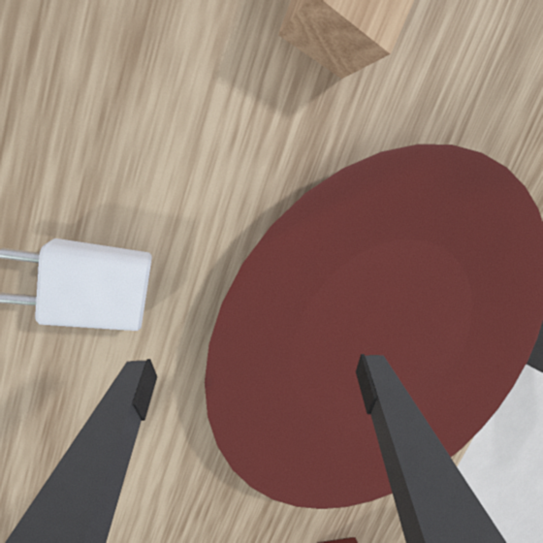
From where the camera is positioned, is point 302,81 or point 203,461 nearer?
point 302,81

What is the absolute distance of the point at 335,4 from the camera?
108 millimetres

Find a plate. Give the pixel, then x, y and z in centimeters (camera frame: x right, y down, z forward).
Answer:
(374, 285), at (6.4, 0.9, 19.2)

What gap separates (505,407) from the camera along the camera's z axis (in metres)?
1.883

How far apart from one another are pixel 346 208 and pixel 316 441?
15.8 cm

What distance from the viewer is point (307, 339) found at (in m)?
0.189

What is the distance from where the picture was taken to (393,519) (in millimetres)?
285

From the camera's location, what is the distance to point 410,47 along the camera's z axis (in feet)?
0.520

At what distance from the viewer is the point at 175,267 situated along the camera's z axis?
0.155 m

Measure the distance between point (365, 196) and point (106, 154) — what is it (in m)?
0.122

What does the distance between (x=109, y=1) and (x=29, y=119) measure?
0.054 m

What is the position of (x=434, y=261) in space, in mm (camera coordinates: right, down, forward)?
(106, -7, 202)

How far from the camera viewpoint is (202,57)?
0.132m

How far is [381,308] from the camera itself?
20.0 cm

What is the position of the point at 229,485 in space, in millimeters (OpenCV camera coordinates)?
(-29, 145, 210)

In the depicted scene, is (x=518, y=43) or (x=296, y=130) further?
(x=518, y=43)

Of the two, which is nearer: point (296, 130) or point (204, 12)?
point (204, 12)

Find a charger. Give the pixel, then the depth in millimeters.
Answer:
(85,285), 127 millimeters

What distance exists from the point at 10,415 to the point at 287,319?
0.145m
